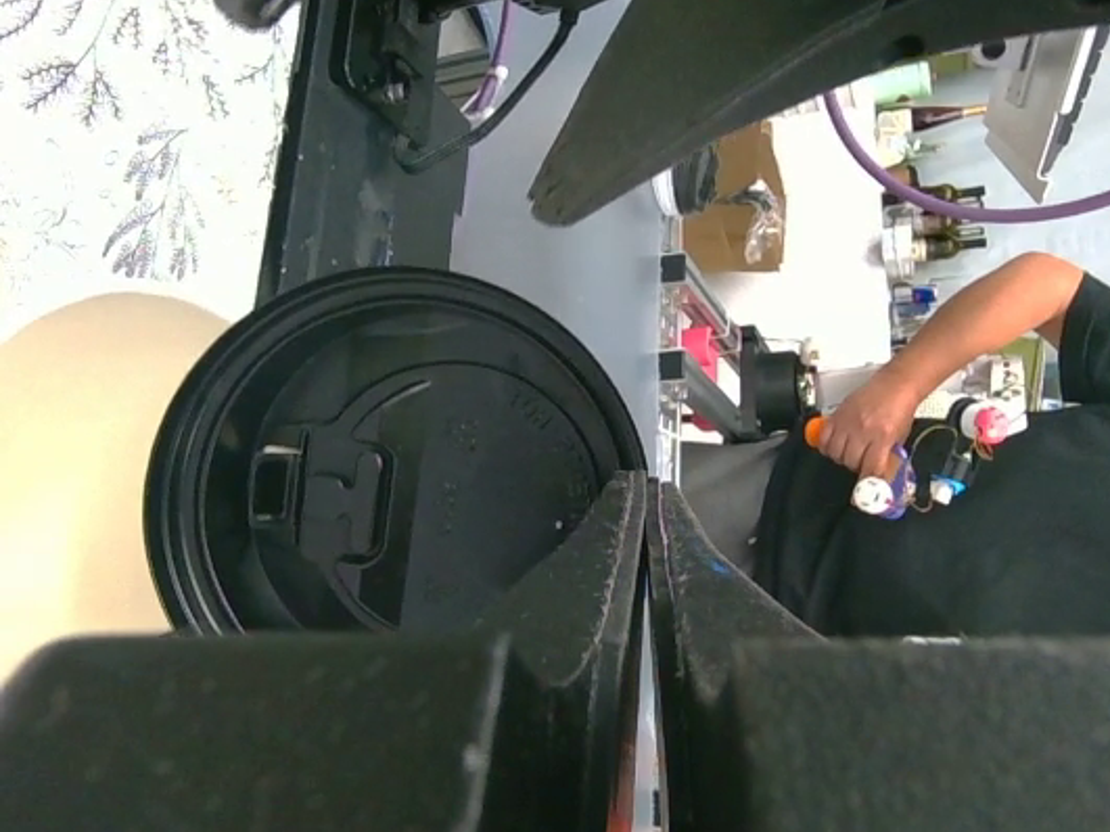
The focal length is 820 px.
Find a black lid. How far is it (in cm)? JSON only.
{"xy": [391, 440], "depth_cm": 15.9}
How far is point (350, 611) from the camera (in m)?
0.157
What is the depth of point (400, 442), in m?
0.159
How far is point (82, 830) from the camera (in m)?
0.029
